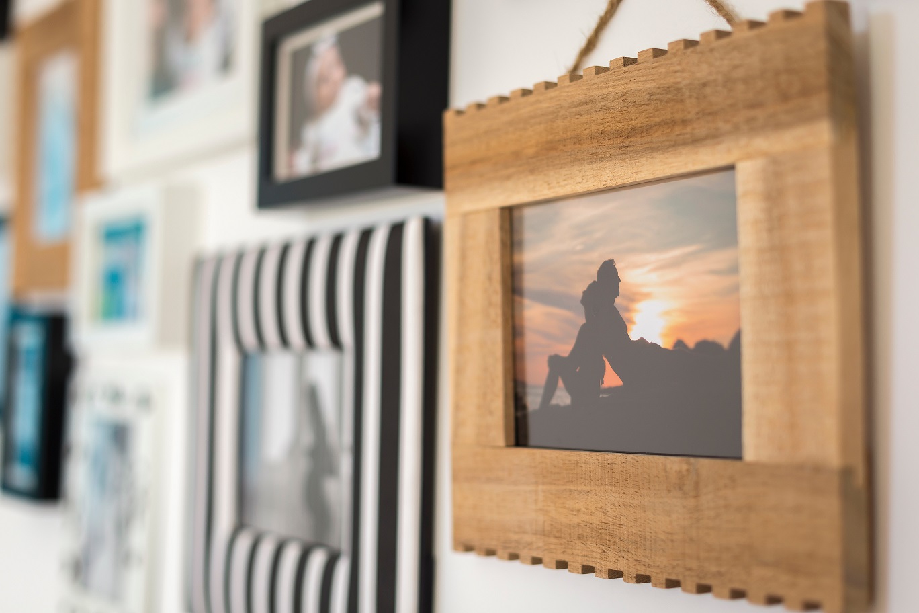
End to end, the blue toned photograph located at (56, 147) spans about 5.9 inches.
